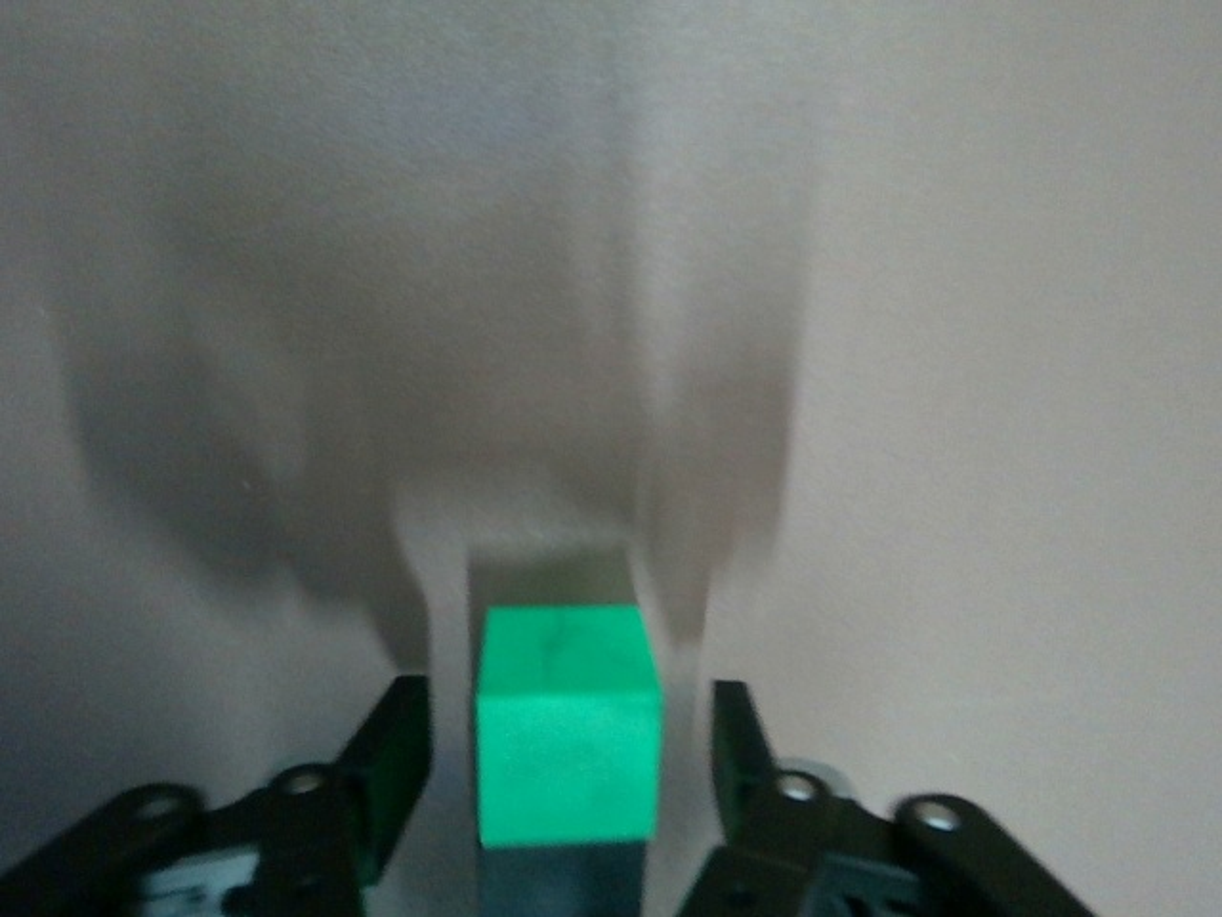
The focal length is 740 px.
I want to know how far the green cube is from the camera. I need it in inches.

5 inches

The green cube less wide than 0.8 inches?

No

